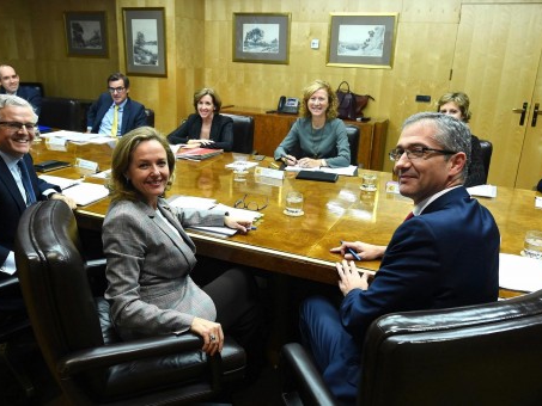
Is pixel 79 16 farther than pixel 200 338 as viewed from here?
Yes

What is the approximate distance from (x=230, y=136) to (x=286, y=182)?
1.19 metres

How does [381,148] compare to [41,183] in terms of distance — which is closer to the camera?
[41,183]

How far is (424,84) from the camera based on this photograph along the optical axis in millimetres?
5162

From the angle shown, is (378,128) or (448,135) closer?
(448,135)

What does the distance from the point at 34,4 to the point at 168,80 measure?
8.70ft

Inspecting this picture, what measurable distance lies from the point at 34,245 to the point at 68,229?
10.2 inches

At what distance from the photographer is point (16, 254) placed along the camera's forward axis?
1127 mm

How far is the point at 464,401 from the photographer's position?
0.88 metres

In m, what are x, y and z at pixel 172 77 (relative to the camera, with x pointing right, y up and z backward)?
(-1.15, 1.48, -5.54)

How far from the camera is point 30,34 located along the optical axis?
6613 mm

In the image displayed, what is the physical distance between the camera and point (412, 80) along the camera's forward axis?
5191 millimetres

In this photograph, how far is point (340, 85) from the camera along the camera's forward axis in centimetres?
543

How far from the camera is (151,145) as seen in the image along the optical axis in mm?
1600

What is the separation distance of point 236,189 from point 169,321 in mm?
1165

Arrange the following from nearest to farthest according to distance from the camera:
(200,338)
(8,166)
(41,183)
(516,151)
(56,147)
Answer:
(200,338) → (8,166) → (41,183) → (56,147) → (516,151)

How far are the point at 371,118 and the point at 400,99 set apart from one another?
36 centimetres

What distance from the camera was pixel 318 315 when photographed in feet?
5.29

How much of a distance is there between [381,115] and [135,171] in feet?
14.0

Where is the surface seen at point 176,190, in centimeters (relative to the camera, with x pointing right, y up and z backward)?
(-48, 6, -238)

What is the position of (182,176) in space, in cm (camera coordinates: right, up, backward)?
(-50, 15, -268)

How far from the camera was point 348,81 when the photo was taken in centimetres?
541

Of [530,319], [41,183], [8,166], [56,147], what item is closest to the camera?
[530,319]
